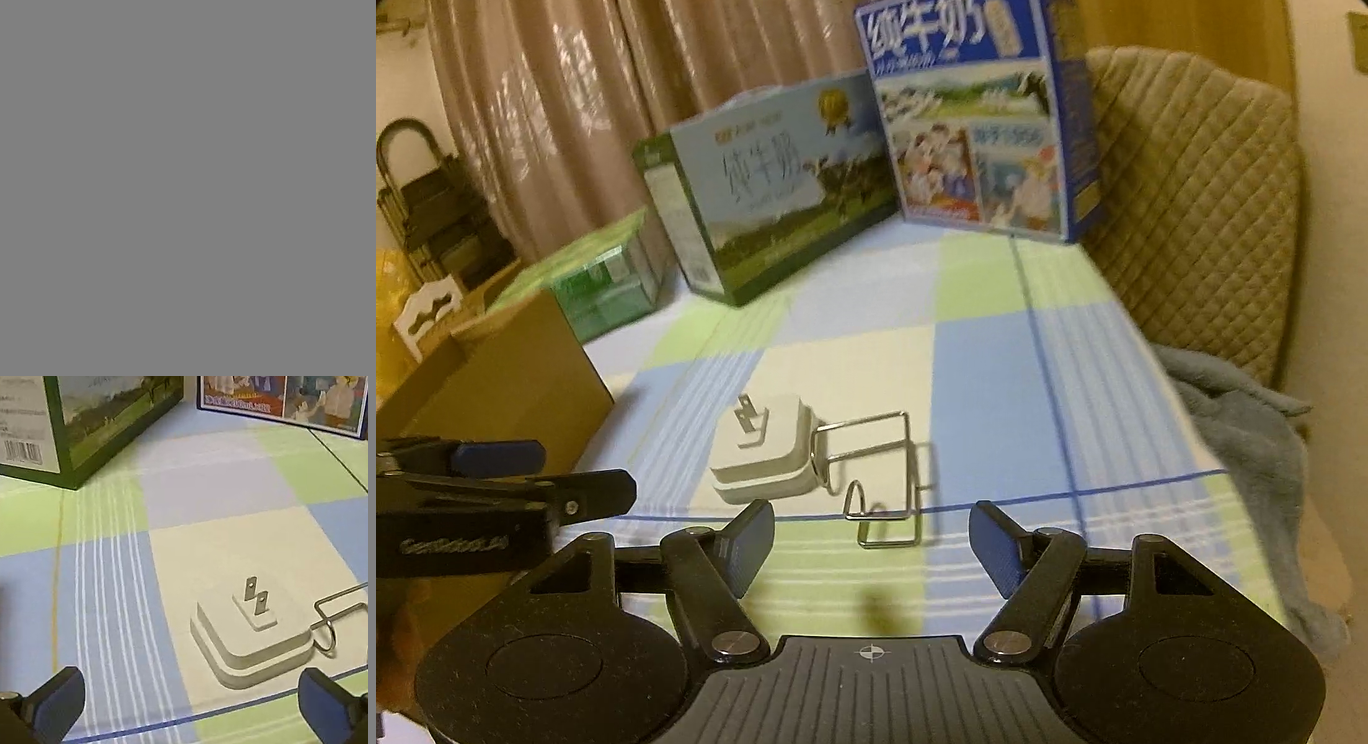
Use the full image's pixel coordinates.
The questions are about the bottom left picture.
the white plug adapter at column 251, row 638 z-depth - 23.8 centimetres.
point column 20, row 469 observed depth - 42.4 centimetres.
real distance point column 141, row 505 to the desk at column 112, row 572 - 9.1 centimetres.
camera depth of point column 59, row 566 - 33.0 centimetres.
